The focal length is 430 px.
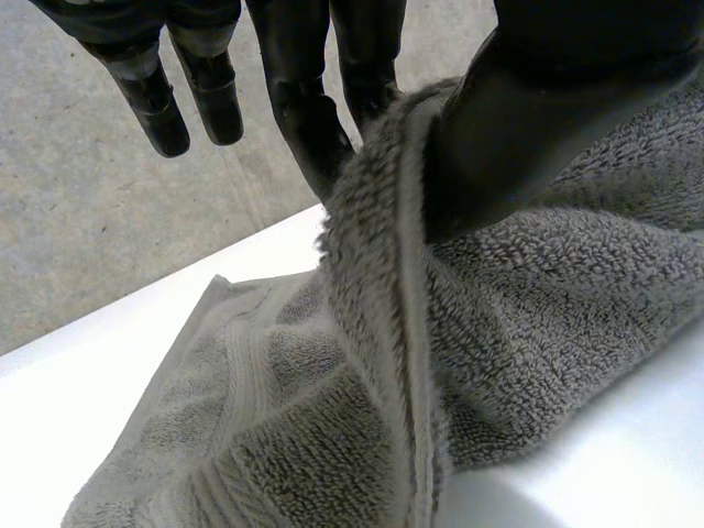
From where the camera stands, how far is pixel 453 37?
0.838m

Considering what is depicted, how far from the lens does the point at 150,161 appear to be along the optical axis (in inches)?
24.54

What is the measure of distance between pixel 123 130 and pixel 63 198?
0.124 metres

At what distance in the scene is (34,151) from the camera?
0.557m

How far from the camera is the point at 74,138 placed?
1.887ft

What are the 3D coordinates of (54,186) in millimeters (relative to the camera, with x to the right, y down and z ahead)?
(-400, -109, 573)

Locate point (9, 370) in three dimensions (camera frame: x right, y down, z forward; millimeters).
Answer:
(-402, 120, 500)

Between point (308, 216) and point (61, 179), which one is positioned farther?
point (308, 216)

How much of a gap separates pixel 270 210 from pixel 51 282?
327 mm

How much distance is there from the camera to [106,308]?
609 mm

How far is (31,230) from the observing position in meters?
0.569

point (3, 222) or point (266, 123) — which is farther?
point (266, 123)

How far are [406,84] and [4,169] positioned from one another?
0.641 m

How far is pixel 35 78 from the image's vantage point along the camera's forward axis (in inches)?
21.50

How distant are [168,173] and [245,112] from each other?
15.2 cm

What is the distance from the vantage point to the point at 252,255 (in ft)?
2.035

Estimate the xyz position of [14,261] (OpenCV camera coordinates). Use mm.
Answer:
(-448, -8, 566)

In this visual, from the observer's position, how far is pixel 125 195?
2.020 feet

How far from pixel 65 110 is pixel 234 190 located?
0.243 metres

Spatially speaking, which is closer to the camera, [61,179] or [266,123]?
[61,179]

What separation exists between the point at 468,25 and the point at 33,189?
803mm
